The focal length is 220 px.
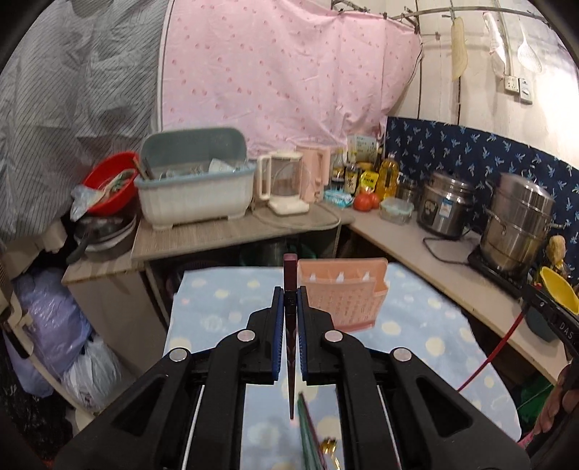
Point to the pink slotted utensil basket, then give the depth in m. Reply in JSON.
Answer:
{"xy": [344, 293], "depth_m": 0.384}

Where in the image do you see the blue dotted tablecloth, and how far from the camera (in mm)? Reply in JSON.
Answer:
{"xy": [217, 318], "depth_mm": 444}

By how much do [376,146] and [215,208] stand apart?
114.3cm

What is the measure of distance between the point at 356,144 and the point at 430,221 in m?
0.65

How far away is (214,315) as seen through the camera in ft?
1.47

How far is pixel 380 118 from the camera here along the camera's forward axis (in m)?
1.19

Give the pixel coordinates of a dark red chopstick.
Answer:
(290, 362)

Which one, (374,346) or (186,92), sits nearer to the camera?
(374,346)

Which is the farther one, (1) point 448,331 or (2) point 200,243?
(2) point 200,243

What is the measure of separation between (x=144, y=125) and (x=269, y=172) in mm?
553

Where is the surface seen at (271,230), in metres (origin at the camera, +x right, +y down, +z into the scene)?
(-0.058, -0.015, 0.716)

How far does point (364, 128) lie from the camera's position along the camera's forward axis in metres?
1.21

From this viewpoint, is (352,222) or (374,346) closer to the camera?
(374,346)

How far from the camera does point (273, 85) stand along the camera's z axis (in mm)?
820

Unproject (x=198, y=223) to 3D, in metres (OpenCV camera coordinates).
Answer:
(-0.314, -0.037, 0.716)

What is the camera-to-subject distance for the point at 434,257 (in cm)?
67.3

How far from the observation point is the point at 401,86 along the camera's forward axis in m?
1.04

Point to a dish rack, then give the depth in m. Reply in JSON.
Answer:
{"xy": [195, 188], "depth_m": 0.624}

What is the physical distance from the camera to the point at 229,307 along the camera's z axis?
18.76 inches

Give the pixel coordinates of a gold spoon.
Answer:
(329, 452)

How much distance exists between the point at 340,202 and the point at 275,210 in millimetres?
362

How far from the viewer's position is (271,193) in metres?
0.87
